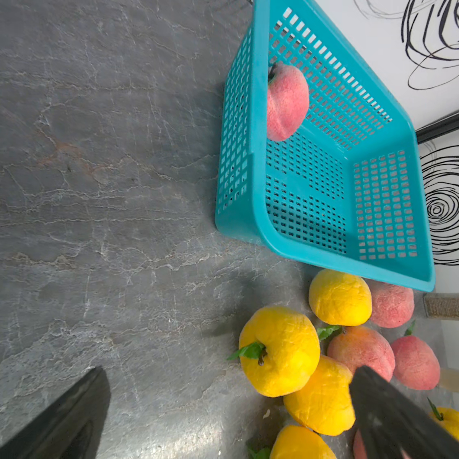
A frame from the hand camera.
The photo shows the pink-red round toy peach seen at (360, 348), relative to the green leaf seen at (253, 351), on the right.
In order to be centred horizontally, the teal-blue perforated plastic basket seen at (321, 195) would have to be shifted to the left.
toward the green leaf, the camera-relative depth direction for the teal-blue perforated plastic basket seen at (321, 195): closer
